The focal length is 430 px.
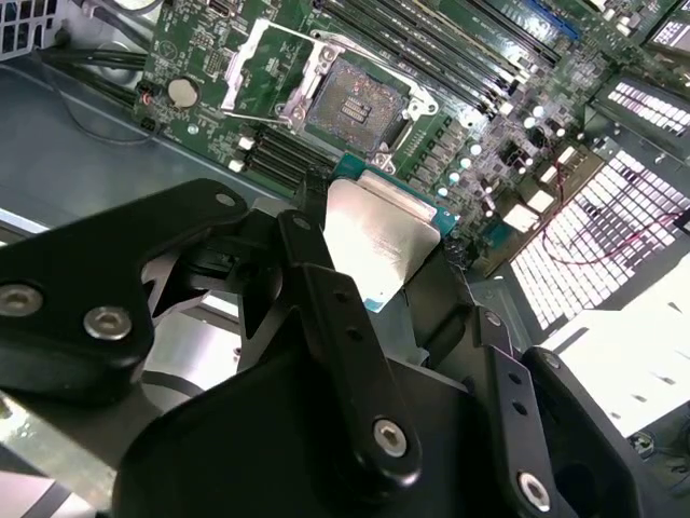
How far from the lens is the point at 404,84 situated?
299mm

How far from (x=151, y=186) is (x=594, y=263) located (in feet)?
0.94

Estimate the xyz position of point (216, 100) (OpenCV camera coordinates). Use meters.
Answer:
(-0.092, -0.113, 0.309)

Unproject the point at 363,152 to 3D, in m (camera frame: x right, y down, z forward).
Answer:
(0.016, -0.079, 0.327)

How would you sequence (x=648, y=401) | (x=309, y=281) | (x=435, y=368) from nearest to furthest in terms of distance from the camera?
(x=309, y=281)
(x=435, y=368)
(x=648, y=401)

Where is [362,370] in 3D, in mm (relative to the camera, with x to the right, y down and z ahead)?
(3, 19, 70)

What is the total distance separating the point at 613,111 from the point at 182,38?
0.971 ft

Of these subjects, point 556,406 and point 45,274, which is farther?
point 556,406

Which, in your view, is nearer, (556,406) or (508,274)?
(556,406)

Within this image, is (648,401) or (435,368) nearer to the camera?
(435,368)

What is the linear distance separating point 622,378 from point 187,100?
0.55 m

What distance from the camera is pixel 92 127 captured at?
0.29 metres

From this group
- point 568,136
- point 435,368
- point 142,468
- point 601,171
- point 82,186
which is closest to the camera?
point 142,468

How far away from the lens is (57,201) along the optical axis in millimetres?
231

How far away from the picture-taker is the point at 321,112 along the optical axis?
0.31 meters

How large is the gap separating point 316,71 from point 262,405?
0.885ft

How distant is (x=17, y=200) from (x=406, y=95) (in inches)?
9.64

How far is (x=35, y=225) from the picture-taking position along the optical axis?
19.7 cm

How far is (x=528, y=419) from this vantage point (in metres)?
0.08

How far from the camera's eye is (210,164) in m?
0.33

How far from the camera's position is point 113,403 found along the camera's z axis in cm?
6.2

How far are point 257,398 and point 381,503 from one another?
0.02 m

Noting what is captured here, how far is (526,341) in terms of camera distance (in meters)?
0.28
